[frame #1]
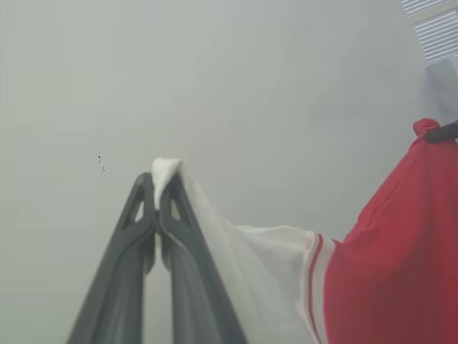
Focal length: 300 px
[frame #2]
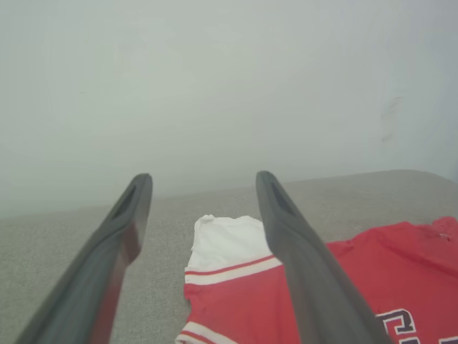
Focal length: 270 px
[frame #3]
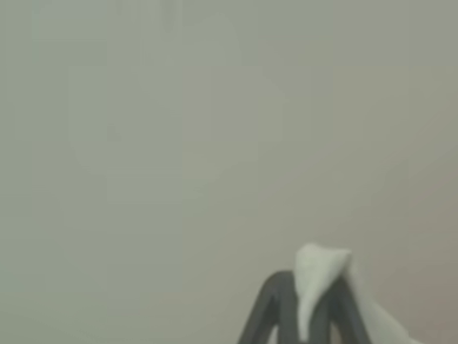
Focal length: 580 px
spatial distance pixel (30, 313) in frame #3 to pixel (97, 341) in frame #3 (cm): 4.2
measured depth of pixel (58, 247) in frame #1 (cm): 55.7
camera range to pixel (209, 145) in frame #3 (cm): 34.8
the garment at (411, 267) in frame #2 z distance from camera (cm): 32.9
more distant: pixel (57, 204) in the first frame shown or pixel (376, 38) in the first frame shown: pixel (376, 38) in the first frame shown
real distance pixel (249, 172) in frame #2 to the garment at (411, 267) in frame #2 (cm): 43.2
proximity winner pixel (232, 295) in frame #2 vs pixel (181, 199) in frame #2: pixel (232, 295) in frame #2
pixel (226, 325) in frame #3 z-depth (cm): 37.1
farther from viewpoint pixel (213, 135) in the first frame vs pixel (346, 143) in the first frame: pixel (346, 143) in the first frame
